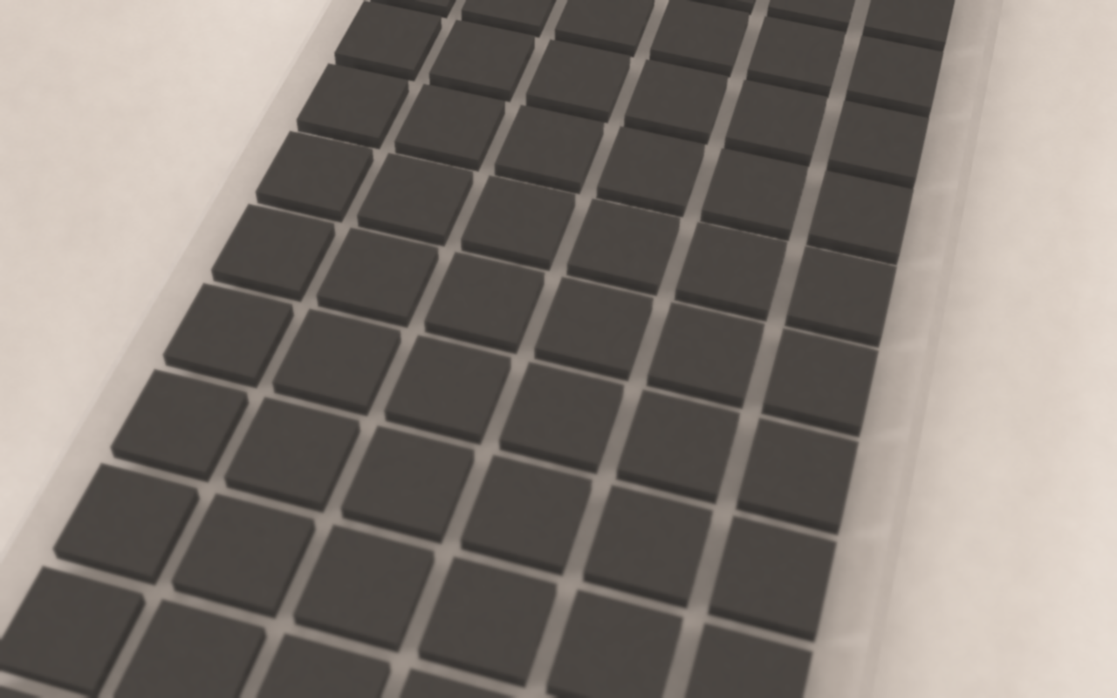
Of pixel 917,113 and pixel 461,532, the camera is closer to pixel 461,532.
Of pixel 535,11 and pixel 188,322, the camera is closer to pixel 188,322.
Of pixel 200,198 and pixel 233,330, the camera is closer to pixel 233,330.
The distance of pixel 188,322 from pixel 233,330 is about 0.8 cm.
